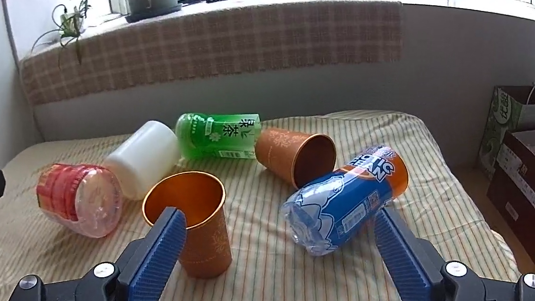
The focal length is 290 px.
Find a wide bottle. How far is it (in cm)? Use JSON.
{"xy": [79, 199], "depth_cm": 24.9}
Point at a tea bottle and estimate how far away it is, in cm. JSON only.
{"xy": [220, 136], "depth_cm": 38.8}
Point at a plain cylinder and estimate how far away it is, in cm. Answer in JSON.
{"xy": [144, 158], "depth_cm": 33.3}
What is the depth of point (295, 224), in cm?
25.2
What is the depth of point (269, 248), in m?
0.27
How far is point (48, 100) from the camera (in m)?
0.57
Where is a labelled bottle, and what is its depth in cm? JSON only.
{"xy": [345, 199], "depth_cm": 24.2}
